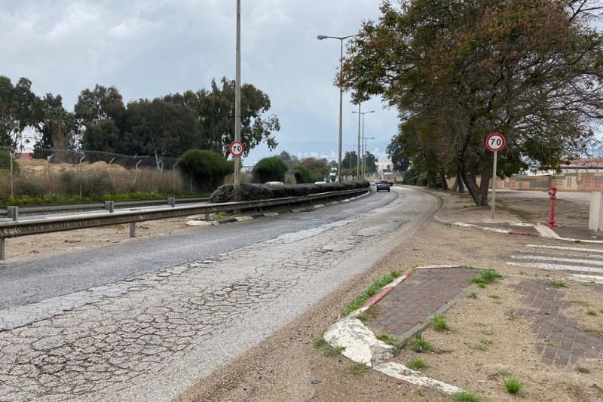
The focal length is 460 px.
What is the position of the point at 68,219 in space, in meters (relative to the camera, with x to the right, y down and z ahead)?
(-5.17, 0.42, 10.24)

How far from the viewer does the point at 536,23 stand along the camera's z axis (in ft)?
49.8

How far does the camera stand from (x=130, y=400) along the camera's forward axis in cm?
343

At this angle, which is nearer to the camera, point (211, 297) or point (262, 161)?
point (211, 297)

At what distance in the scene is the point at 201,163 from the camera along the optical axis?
35219 mm

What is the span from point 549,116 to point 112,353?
1871 centimetres

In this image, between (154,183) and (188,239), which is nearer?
(188,239)

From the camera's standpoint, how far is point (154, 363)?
4.08 metres

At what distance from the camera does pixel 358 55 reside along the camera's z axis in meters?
18.2

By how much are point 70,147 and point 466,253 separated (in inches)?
2465

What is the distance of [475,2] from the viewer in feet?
57.4

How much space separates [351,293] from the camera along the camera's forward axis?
6.46 meters

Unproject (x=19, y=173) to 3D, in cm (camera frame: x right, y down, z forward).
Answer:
(-1414, -140, 2312)

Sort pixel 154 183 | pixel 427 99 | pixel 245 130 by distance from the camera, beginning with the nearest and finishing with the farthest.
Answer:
pixel 427 99, pixel 154 183, pixel 245 130

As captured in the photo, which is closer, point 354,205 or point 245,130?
point 354,205

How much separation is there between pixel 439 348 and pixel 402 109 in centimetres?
2069

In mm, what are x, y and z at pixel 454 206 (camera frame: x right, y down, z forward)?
(8493, 294, 25625)

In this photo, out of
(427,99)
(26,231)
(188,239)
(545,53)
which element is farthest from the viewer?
(427,99)

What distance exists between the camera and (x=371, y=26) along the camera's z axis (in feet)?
60.8

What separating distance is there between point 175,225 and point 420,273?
10188 millimetres

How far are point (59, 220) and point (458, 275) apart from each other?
27.0 feet

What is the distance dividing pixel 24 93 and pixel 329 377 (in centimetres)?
7058

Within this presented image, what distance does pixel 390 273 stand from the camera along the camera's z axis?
732 cm
